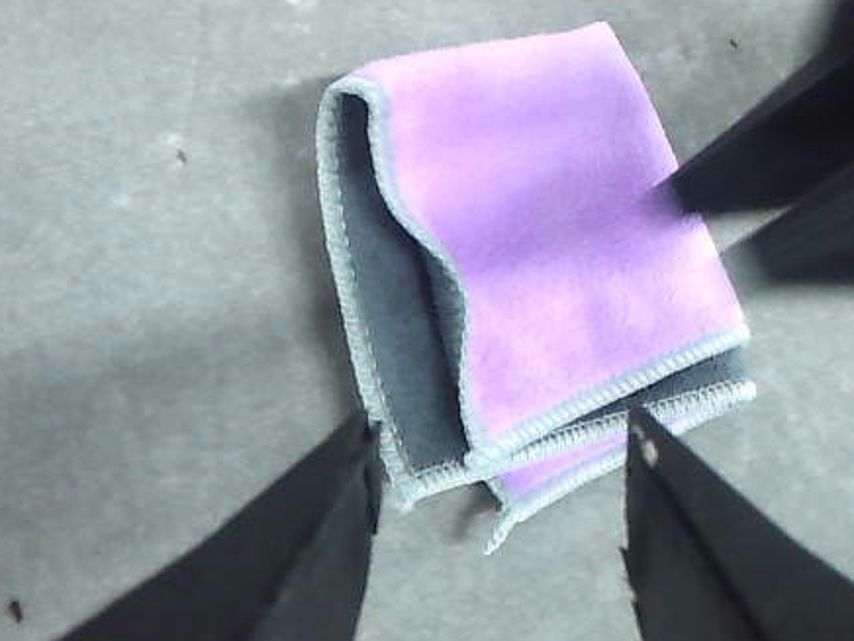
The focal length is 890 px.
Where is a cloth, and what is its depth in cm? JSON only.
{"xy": [523, 285], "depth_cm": 24.7}
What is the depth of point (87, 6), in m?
0.272
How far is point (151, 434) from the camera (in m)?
0.236
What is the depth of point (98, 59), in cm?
26.8
